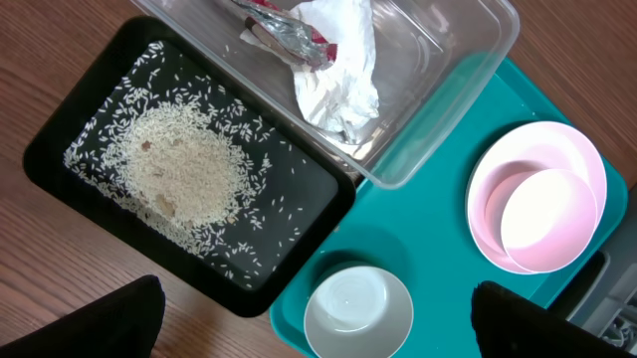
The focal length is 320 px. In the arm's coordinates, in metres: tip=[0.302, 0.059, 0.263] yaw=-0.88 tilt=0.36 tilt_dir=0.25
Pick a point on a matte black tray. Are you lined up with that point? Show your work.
Matte black tray: pixel (304, 185)
Where the gripper would land: (280, 179)
Error right in the picture: about 0.027 m
Error up in the picture: about -0.007 m
Picture right, in the arm's axes = (cos(yaw), sin(yaw)) = (cos(-0.88), sin(-0.88)) = (0.637, -0.771)
Picture up, in the arm's axes = (-sin(yaw), cos(yaw)) = (0.771, 0.637)
Move = error right * picture right + error up * picture up = 0.027 * (0.637, -0.771) + (-0.007) * (0.771, 0.637) = (0.012, -0.025) m
Target = tip + move = (0.302, 0.059) + (0.012, -0.025) = (0.314, 0.034) m
Length of the move = sqrt(0.012^2 + (-0.025)^2) = 0.028 m
Lined up (within 0.02 m)? 0.028 >= 0.02, so no
